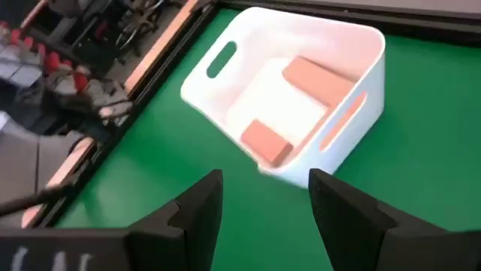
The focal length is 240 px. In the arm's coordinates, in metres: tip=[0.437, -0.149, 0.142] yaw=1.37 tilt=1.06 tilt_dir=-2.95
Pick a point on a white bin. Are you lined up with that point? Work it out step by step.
White bin: pixel (274, 36)
Going straight down, the gripper lands at: (347, 232)
Gap right in the picture ≈ -0.025 m
Gap up in the picture ≈ 0.235 m
Picture right, in the arm's axes = (cos(yaw), sin(yaw)) = (cos(1.37), sin(1.37)) = (0.199, 0.980)
Picture up, in the arm's axes = (-sin(yaw), cos(yaw)) = (-0.980, 0.199)
Move = gap right · picture right + gap up · picture up = -0.025 · (0.199, 0.980) + 0.235 · (-0.980, 0.199) = (-0.235, 0.022) m
Goal = tip + move = (0.437, -0.149) + (-0.235, 0.022) = (0.202, -0.127) m
Length of the move = √((-0.235)² + 0.022²) = 0.236 m
Lined up (within 0.02 m)? 0.236 ≥ 0.02, so no
